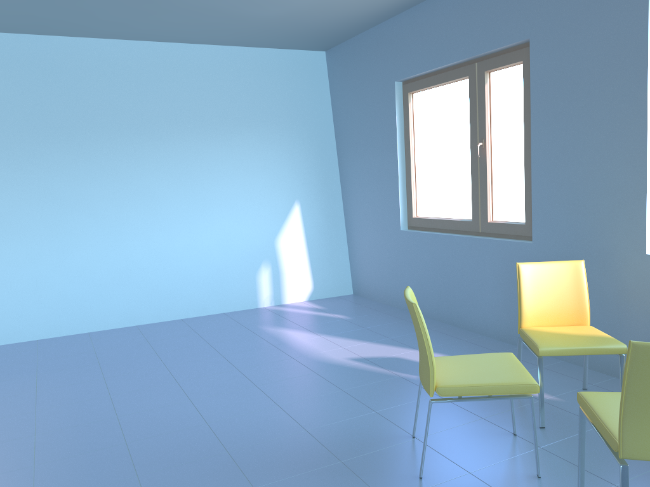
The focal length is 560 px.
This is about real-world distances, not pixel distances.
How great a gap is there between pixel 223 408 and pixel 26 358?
200 centimetres

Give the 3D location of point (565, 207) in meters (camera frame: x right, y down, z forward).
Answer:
(1.42, -0.21, 3.33)

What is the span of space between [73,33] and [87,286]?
2107mm

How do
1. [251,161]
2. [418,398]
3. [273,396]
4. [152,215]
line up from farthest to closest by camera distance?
1. [251,161]
2. [152,215]
3. [273,396]
4. [418,398]

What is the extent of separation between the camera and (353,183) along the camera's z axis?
5551mm

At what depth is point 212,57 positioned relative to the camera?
528 cm

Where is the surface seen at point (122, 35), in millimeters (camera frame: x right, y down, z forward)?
(-1726, -1774, 4789)

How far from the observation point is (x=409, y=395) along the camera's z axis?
3051mm

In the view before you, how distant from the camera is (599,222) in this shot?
314 cm

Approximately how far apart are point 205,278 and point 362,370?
7.21 feet

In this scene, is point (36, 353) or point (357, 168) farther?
point (357, 168)

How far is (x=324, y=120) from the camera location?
227 inches

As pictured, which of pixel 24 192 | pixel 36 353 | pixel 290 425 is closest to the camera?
pixel 290 425

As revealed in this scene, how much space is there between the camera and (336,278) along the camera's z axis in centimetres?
572

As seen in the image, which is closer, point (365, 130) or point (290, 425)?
point (290, 425)

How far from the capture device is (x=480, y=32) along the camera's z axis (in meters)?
3.81

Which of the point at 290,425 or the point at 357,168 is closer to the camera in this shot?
the point at 290,425

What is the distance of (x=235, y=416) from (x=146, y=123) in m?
3.06

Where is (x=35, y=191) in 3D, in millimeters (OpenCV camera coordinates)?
(-2346, -425, 4567)

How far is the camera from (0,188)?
4457 mm

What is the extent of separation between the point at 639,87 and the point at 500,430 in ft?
6.06

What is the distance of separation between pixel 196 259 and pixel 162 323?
0.64 metres

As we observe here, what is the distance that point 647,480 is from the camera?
6.93ft
